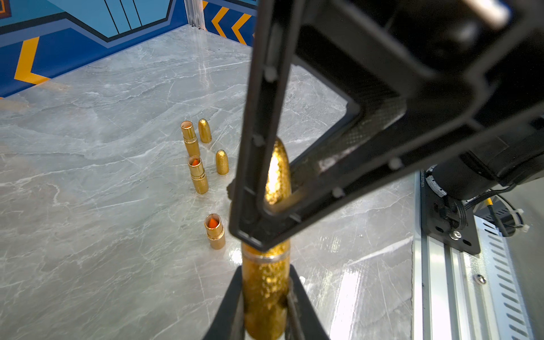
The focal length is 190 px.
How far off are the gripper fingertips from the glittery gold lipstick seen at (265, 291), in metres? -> The glittery gold lipstick seen at (265, 291) is 0.03 metres away.
